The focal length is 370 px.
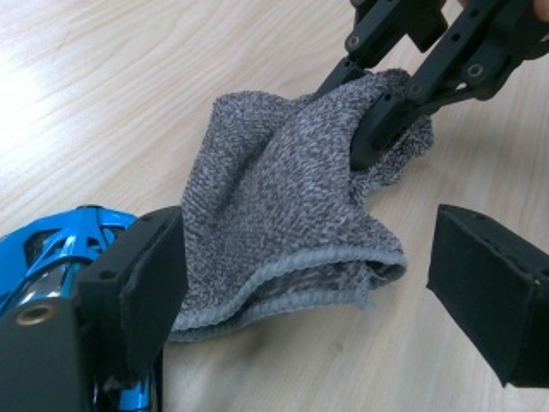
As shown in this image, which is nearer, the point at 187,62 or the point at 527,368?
the point at 527,368

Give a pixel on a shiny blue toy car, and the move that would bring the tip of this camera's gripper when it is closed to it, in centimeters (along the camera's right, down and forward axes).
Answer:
(38, 265), offset (-9.9, 1.6, 2.7)

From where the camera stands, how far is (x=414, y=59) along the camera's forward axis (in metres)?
0.308

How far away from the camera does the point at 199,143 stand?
0.220 m

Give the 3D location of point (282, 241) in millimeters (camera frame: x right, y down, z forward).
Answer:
(2, 11, 116)

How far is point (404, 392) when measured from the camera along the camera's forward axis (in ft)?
0.499

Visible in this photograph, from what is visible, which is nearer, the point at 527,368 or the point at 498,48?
the point at 527,368

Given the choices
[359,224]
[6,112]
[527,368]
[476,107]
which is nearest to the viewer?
[527,368]

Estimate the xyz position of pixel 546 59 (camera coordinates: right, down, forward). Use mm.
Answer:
(249, -134, 339)

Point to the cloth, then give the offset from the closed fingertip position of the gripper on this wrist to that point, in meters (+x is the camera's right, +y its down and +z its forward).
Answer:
(287, 198), offset (-0.005, -0.009, 0.023)

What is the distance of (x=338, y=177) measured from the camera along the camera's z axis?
146 millimetres

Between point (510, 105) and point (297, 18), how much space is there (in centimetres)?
18.8

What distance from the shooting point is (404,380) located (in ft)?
0.508

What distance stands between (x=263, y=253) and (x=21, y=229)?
0.343 feet

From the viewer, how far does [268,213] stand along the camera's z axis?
0.132 m

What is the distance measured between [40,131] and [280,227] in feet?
0.554

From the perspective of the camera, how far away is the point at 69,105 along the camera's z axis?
22.5 cm

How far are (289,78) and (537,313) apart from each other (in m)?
0.236

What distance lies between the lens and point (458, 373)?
159mm
